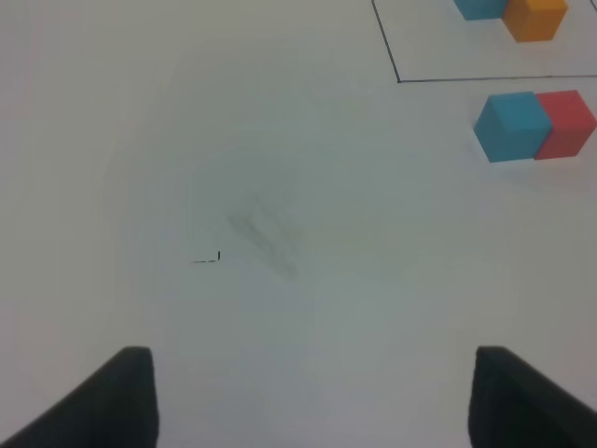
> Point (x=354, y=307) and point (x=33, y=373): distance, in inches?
7.9 inches
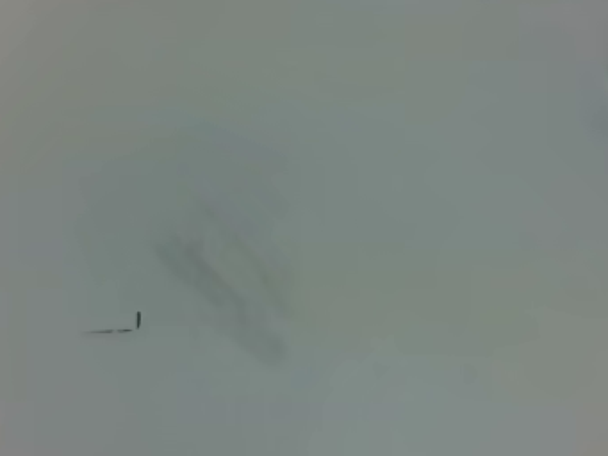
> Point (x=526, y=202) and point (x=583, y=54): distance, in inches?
3.8 inches
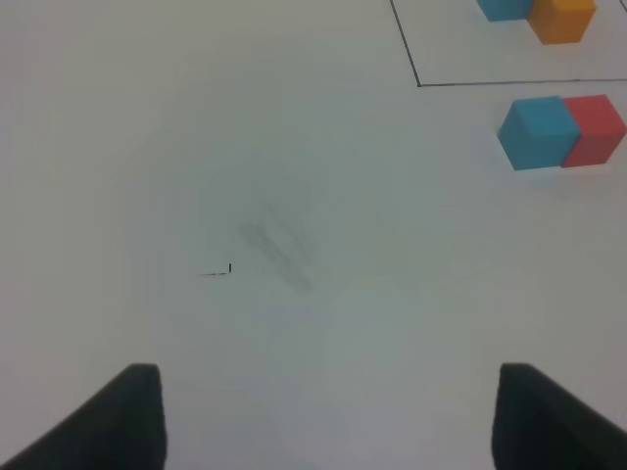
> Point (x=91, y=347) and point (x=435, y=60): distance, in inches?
14.4 inches
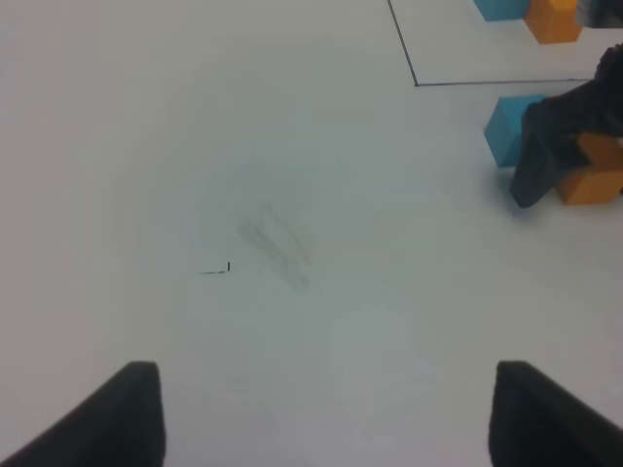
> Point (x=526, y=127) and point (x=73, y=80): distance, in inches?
13.8 inches
